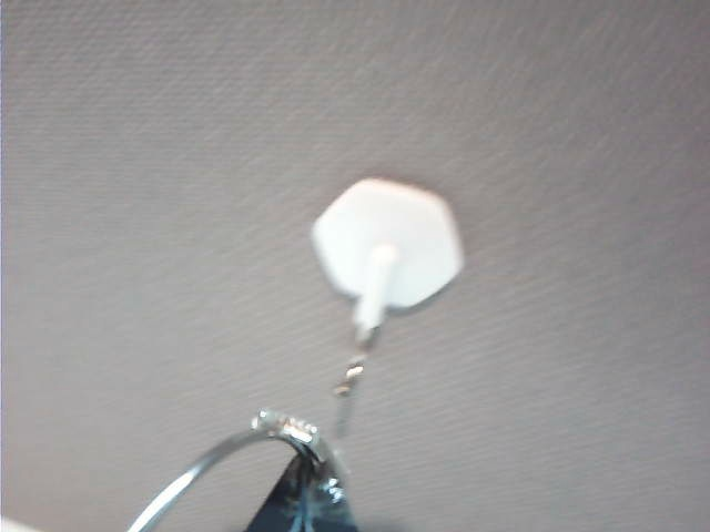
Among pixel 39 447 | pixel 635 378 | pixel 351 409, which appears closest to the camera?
pixel 635 378

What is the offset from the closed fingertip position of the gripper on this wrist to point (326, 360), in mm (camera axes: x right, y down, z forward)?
(0, -12, 35)

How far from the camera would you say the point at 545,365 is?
11.6 cm

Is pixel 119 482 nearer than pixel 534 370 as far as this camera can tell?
No

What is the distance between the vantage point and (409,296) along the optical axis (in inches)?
4.35

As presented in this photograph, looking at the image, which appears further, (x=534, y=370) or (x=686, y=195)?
(x=534, y=370)

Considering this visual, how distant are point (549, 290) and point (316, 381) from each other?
65mm

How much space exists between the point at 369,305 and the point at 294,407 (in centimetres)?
4.9

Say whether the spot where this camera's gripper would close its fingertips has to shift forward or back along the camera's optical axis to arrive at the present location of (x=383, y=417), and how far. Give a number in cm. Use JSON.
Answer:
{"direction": "forward", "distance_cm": 4.2}

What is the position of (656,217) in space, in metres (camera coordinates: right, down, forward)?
(0.053, -0.008, 0.092)

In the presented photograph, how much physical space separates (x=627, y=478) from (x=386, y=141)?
10.7cm

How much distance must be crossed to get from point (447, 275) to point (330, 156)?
0.112 feet

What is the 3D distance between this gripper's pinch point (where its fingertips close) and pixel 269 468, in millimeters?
74

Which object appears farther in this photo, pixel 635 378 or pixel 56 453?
pixel 56 453

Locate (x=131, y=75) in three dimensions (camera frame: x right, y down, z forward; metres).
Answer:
(-0.044, -0.036, 0.098)

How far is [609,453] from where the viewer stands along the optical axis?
127 mm

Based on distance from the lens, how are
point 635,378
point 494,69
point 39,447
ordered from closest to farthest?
point 494,69 < point 635,378 < point 39,447

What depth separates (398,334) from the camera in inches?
4.73

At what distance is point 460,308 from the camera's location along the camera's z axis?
11.2 cm

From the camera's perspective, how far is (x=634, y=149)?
0.086m

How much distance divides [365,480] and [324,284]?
2.90 inches

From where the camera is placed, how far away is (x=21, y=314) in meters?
0.145

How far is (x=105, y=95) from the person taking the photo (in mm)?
101

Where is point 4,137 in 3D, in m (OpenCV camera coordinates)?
(-0.079, -0.028, 0.112)

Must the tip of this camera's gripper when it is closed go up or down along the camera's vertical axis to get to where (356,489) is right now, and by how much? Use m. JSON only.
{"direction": "down", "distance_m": 0.033}

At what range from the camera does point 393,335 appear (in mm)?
121

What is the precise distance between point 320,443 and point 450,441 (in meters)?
0.039
